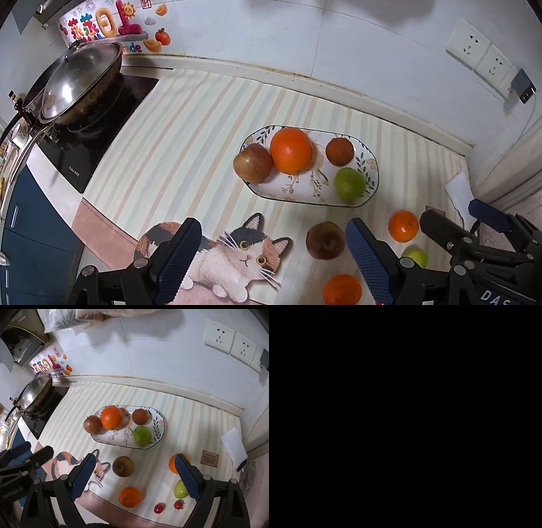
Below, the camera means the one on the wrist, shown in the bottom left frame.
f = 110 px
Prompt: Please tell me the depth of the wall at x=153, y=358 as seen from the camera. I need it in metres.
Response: 0.351

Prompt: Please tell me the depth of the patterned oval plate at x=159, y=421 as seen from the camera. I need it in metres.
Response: 0.369

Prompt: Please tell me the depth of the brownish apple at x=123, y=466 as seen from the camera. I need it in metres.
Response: 0.273

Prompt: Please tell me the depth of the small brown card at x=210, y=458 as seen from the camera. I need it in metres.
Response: 0.285

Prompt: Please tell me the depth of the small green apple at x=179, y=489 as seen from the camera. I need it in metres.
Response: 0.229

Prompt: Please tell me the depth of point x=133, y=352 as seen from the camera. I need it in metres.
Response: 0.355

